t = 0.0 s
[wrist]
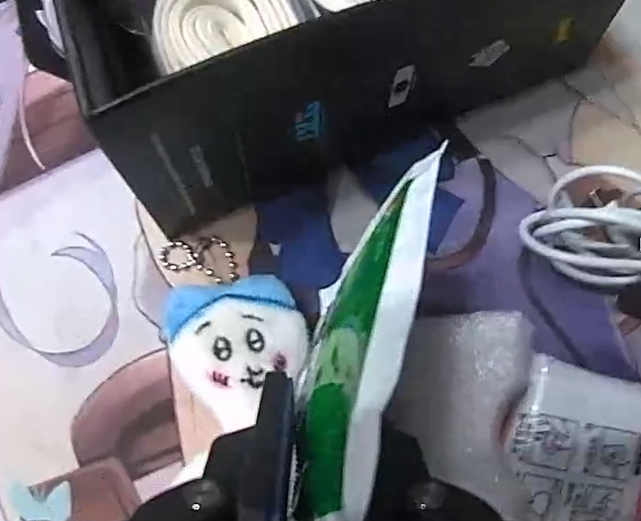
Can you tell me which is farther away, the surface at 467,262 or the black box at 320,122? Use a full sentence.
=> Of the surface at 467,262 and the black box at 320,122, the more remote from the camera is the surface at 467,262.
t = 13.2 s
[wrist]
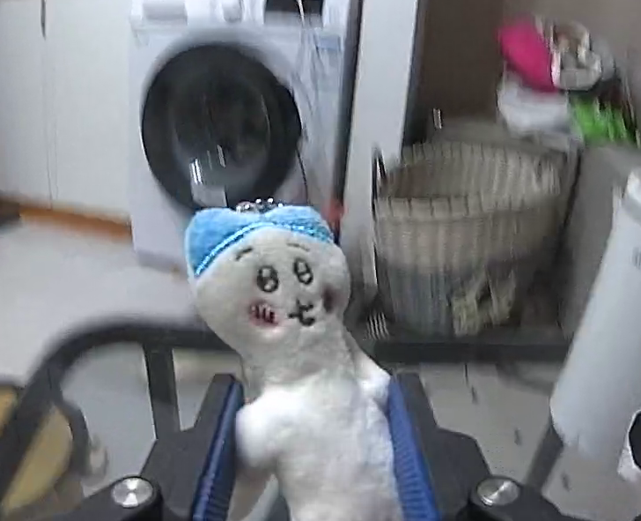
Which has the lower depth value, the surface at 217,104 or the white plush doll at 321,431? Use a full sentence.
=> Of the surface at 217,104 and the white plush doll at 321,431, the shallower in depth is the white plush doll at 321,431.
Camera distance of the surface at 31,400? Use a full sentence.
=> The scene depth at the surface at 31,400 is 418 millimetres.
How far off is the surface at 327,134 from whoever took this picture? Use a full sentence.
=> Seen from the camera, the surface at 327,134 lies at a depth of 1297 millimetres.
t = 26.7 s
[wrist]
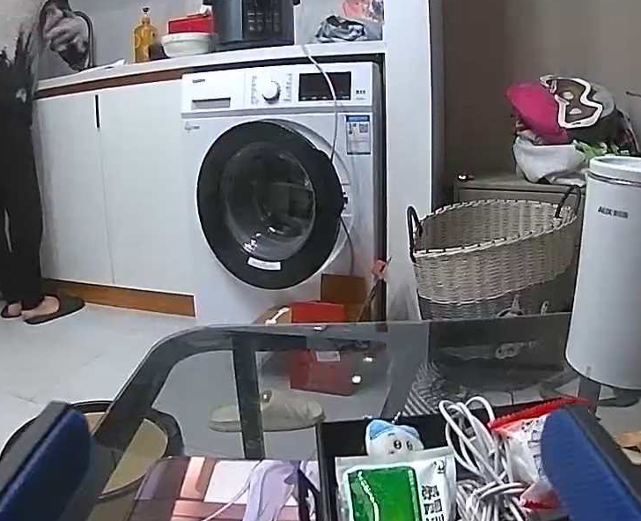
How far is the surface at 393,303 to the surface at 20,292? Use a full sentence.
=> distance from the surface at 393,303 to the surface at 20,292 is roughly 1383 millimetres
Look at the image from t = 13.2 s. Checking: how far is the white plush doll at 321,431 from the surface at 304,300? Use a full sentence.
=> As the crow flies, the white plush doll at 321,431 to the surface at 304,300 is 29 millimetres.
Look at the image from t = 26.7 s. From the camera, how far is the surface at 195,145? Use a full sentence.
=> The depth of the surface at 195,145 is 1557 millimetres.
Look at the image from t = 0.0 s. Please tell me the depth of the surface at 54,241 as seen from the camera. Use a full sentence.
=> The camera sees the surface at 54,241 at a depth of 169 millimetres.
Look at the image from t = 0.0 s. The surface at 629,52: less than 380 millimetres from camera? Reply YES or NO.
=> YES.
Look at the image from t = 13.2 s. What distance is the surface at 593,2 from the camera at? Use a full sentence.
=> The camera sees the surface at 593,2 at a depth of 1481 millimetres.
